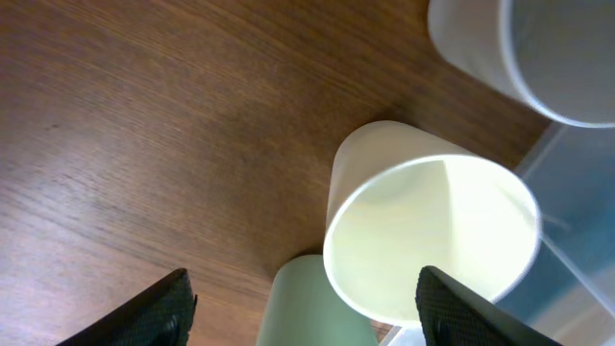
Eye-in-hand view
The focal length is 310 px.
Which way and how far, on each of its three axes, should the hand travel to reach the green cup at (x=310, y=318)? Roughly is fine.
2 mm right, 67 mm down, 42 mm forward
